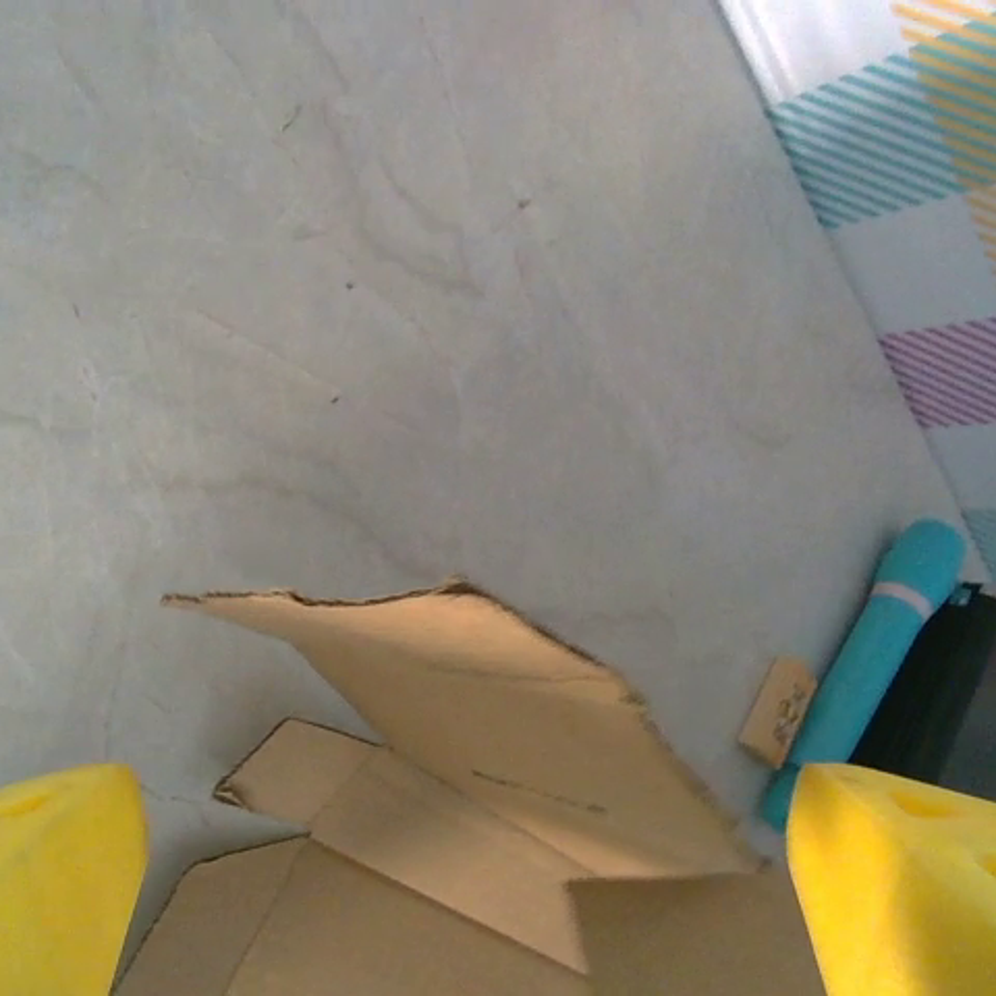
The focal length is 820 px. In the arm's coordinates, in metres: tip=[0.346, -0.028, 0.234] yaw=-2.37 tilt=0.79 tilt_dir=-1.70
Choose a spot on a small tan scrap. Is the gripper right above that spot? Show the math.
Small tan scrap: pixel (779, 710)
Spot straight below the gripper: (55, 615)
Gap right in the picture ≈ 0.386 m
Gap up in the picture ≈ -0.091 m
Picture right, in the arm's axes = (cos(yaw), sin(yaw)) = (cos(-2.37), sin(-2.37)) = (-0.717, -0.697)
Picture up, in the arm's axes = (-sin(yaw), cos(yaw)) = (0.697, -0.717)
Move = gap right × picture right + gap up × picture up = 0.386 × (-0.717, -0.697) + (-0.091) × (0.697, -0.717) = (-0.340, -0.204) m
Goal = tip + move = (0.346, -0.028) + (-0.340, -0.204) = (0.006, -0.232) m
Length of the move = √((-0.340)² + (-0.204)²) = 0.397 m
Lined up (within 0.02 m)? 0.397 ≥ 0.02, so no
